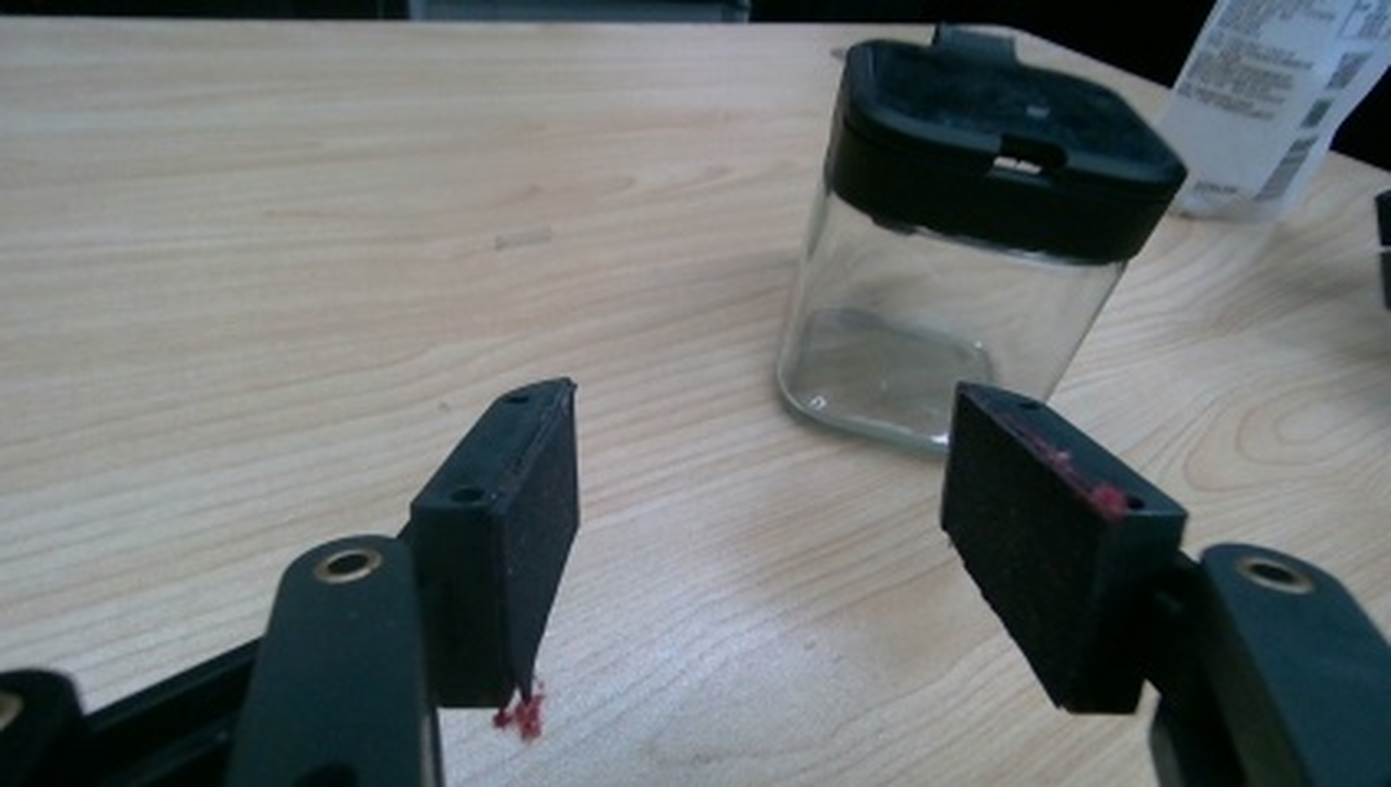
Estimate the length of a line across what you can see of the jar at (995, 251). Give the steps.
True size ≈ 7.3 cm
Opposite edges: (813, 211), (1121, 280)
Size in the image = √((1121 - 813)² + (280 - 211)²) = 316 px
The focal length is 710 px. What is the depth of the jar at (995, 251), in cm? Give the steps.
Distance = focal length × true size / size in the image = 710 × 7.3 / 316 = 16.4 cm
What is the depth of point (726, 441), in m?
0.194
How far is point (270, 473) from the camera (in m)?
0.166
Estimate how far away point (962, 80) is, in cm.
17.3
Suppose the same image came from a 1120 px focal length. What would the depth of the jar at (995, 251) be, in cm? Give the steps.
Distance = focal length × true size / size in the image = 1120 × 7.3 / 316 = 25.9 cm
